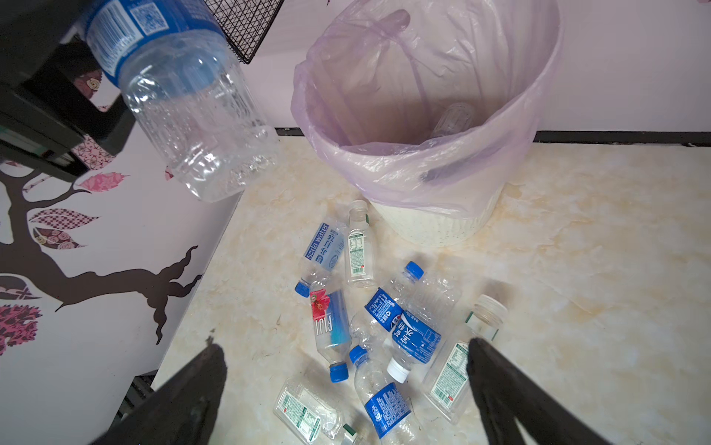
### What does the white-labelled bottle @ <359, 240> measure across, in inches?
2.0 in

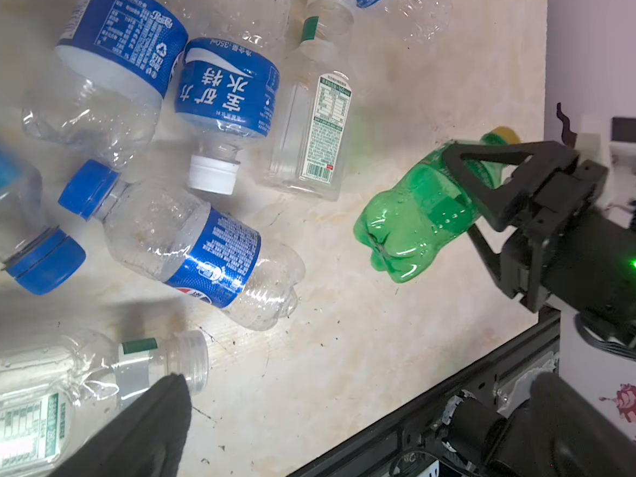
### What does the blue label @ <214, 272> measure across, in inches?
1.5 in

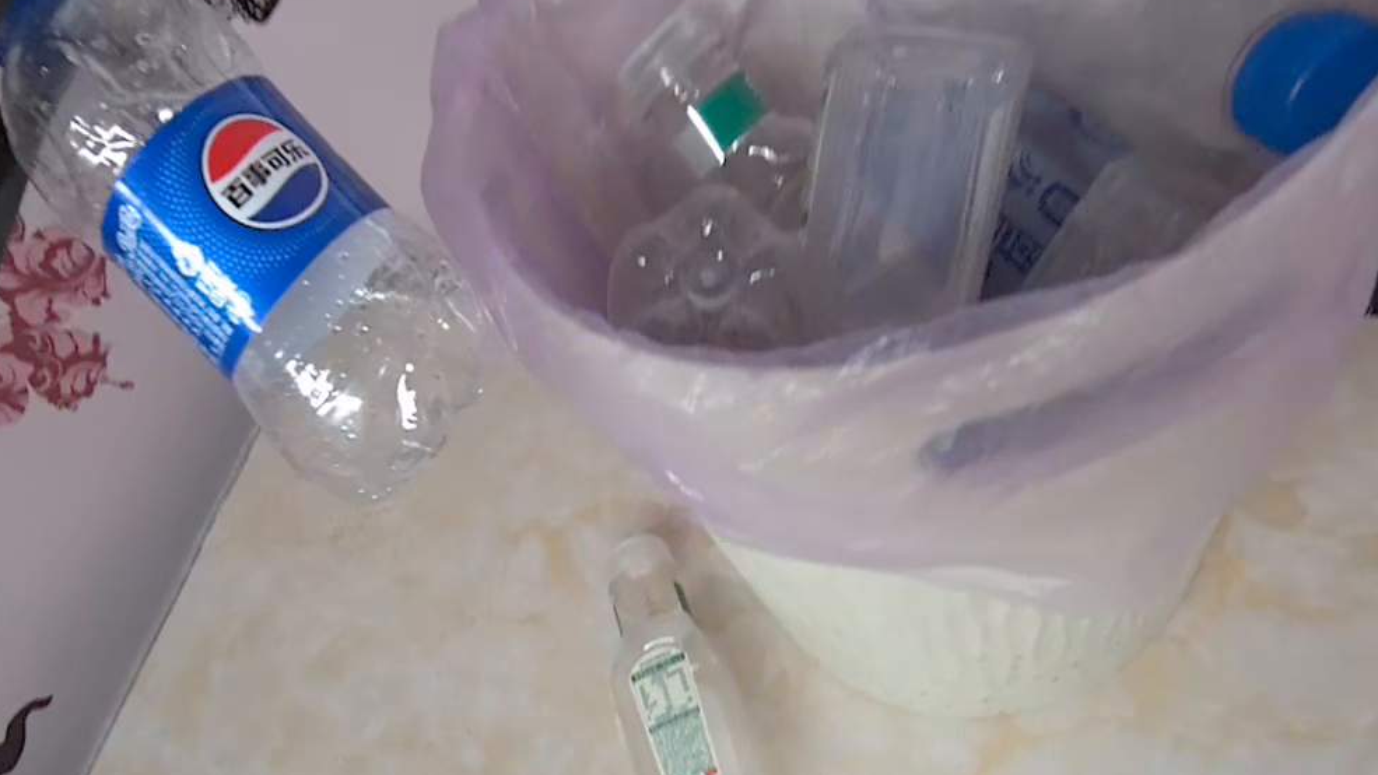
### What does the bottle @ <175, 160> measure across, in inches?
2.0 in

